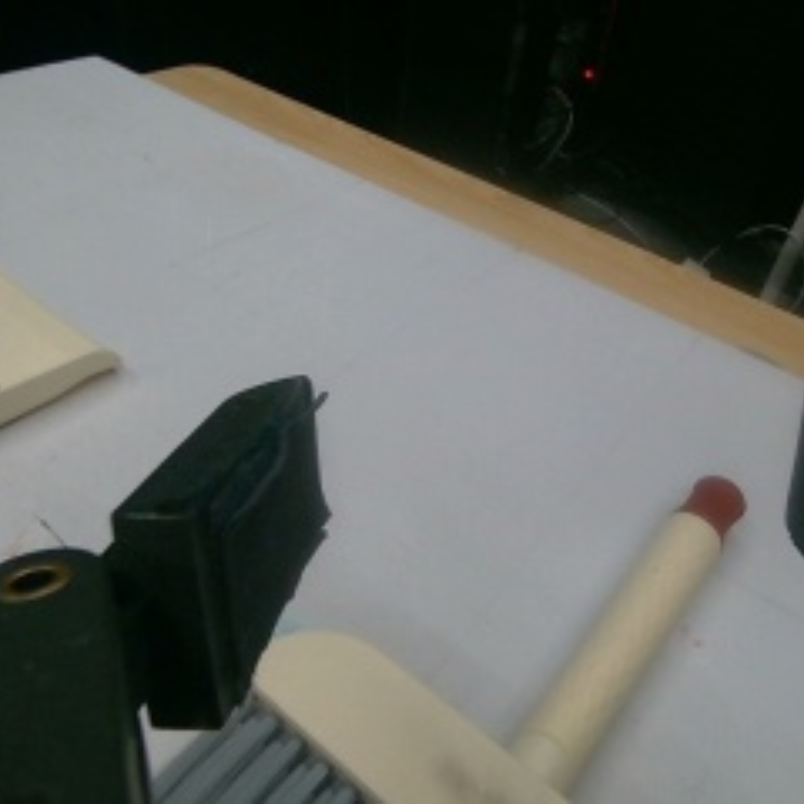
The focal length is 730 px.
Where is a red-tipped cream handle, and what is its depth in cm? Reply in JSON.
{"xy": [628, 638], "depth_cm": 23.5}
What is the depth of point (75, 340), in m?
0.320
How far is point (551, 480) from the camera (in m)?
0.303
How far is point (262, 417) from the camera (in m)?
0.083
